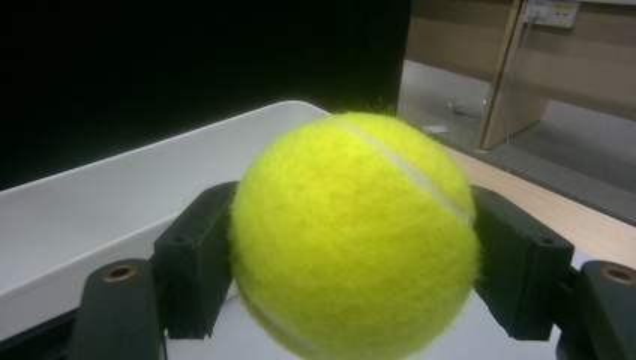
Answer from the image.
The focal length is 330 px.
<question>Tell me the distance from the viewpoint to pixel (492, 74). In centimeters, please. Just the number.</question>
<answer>149.9</answer>
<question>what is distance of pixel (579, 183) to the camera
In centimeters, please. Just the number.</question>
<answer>146.0</answer>
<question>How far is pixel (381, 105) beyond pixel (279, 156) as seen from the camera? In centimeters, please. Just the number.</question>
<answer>130.2</answer>
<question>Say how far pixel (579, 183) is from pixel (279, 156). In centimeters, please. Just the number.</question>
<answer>182.5</answer>
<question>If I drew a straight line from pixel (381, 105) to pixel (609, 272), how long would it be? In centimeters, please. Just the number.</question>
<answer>137.5</answer>
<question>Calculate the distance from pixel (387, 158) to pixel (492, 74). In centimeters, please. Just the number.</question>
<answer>170.3</answer>
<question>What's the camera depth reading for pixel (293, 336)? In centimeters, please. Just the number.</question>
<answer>7.6</answer>
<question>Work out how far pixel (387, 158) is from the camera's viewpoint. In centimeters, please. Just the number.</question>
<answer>7.3</answer>
